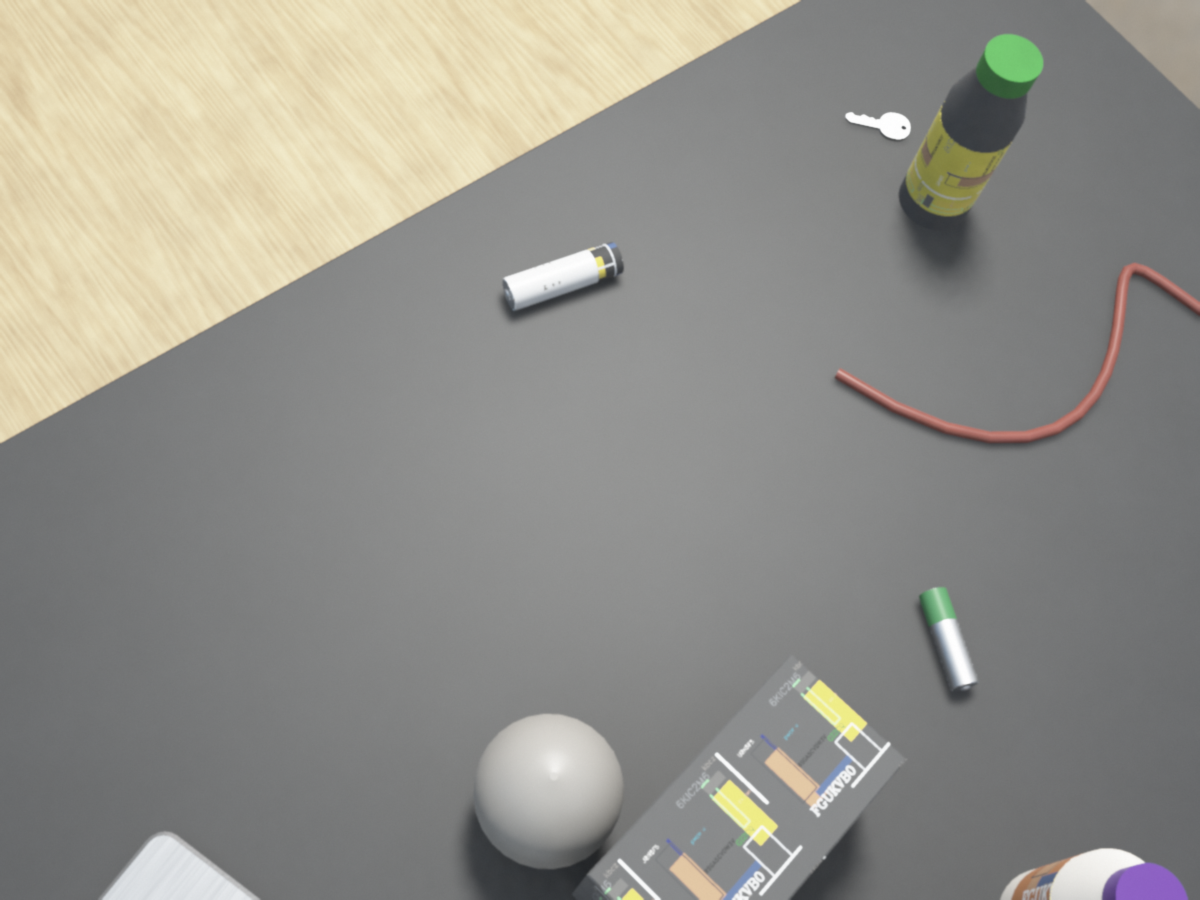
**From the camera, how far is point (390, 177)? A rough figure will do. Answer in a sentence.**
Along the camera's viewing axis, point (390, 177) is 154 centimetres out.

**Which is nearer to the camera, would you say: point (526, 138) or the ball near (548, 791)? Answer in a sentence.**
Between point (526, 138) and the ball near (548, 791), the lens is nearest to the ball near (548, 791).

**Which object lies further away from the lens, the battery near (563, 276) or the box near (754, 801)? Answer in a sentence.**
In terms of distance to the camera, between the battery near (563, 276) and the box near (754, 801) the larger belongs to the battery.

